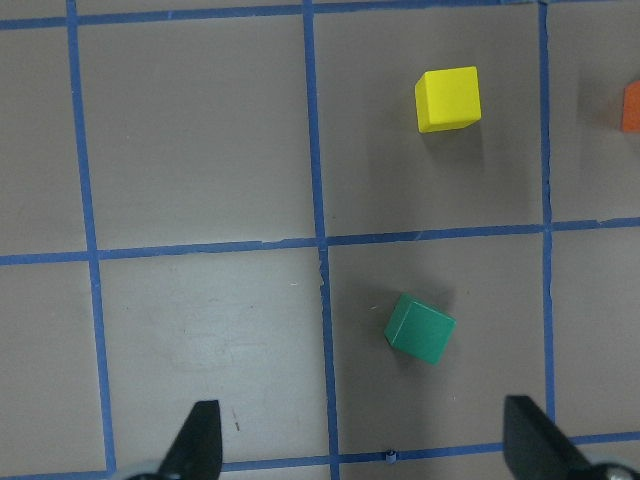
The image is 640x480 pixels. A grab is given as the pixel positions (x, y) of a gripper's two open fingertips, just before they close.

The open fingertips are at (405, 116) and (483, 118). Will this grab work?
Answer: Yes

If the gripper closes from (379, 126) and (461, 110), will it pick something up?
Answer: No

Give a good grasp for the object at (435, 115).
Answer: [[429, 64], [461, 141]]

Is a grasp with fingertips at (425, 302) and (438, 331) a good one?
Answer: No

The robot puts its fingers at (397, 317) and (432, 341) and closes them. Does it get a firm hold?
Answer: No

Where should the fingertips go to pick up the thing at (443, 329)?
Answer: [[375, 328], [455, 314]]

